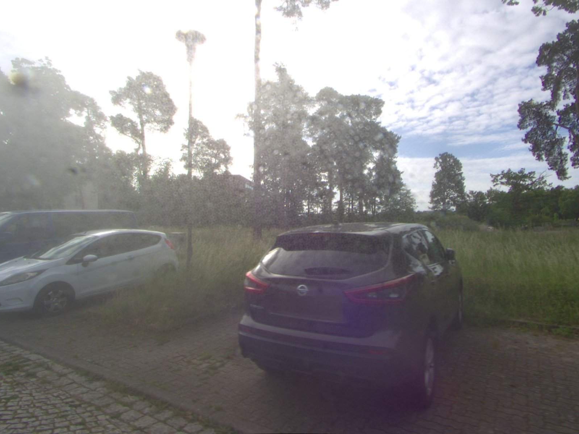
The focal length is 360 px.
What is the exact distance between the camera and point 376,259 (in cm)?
290

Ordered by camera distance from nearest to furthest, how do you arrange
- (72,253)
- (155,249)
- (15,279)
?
1. (15,279)
2. (72,253)
3. (155,249)

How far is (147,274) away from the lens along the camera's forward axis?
673 centimetres

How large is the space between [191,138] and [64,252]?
3.24 meters

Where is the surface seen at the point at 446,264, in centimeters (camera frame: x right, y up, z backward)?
(197, -57, -444)

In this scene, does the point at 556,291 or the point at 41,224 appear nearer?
the point at 556,291

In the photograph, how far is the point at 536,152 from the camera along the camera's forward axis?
127 ft

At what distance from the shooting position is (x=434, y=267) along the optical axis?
375 cm

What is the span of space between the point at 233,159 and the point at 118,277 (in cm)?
6227

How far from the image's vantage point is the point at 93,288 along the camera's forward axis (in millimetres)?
7015

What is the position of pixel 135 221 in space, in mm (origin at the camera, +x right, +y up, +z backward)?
(-4597, -137, -10600)

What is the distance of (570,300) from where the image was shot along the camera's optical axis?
5569 mm

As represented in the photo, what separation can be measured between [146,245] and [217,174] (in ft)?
202

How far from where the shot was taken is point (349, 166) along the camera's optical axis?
47.4 m

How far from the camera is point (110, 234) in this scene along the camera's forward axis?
24.7ft

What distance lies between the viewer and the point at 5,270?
245 inches

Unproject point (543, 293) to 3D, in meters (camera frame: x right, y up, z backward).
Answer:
(4.30, -1.25, -5.98)

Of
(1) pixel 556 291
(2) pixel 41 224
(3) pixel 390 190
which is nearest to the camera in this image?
(1) pixel 556 291

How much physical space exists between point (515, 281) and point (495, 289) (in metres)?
0.68

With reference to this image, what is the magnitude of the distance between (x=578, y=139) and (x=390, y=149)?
61.7ft

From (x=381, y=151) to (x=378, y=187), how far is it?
563cm

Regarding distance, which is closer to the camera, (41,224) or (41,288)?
(41,288)

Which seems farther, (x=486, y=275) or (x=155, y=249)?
(x=155, y=249)
